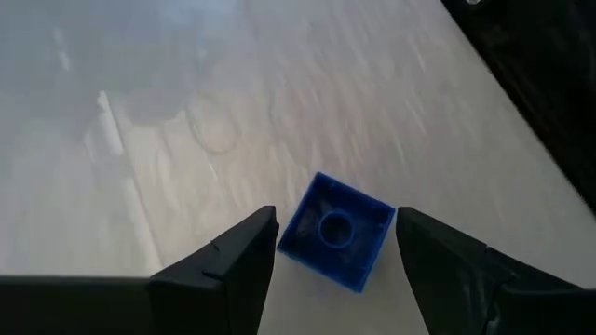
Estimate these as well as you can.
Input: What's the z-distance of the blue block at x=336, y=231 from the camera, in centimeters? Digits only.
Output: 11.2
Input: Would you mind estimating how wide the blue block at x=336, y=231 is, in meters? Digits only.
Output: 0.032
